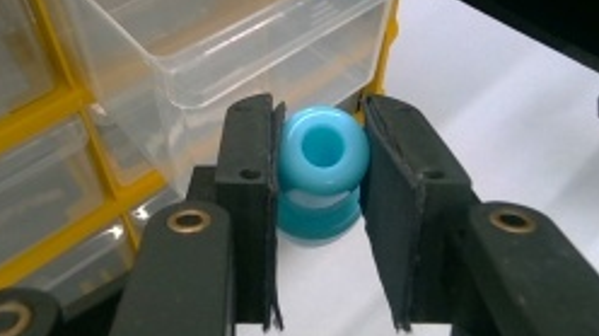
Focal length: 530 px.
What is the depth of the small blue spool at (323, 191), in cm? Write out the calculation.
Actual size ≈ 2.6 cm
Endpoints: (323, 107), (323, 240)
Apparent size = 240 - 107 = 133 px
Depth = focal length * actual size / apparent size = 530 * 2.6 / 133 = 10.4 cm
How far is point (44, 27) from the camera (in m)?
0.227
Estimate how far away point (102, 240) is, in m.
0.327
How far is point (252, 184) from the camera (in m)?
0.077
